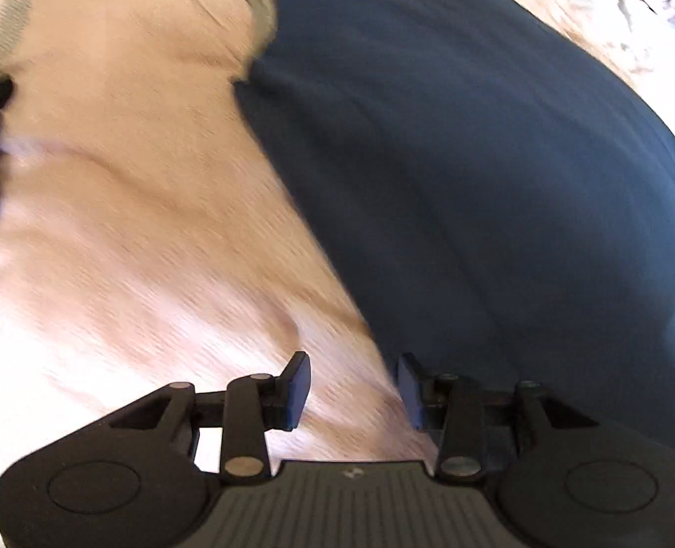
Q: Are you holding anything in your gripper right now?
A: No, the gripper's fingers are open with nothing held between them.
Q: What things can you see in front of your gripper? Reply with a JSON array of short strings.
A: ["dark blue cloth", "pinkish-tan fabric surface"]
Q: I'd like to know which is nearer the camera: the surface at (356, 162) or the surface at (387, 386).
A: the surface at (387, 386)
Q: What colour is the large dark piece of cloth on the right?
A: Dark navy blue
Q: Which one is more distant from the lens: the surface at (581, 184) or the bedspread located at (136, 203)?
A: the surface at (581, 184)
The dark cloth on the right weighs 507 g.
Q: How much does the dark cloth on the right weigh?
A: 507 g
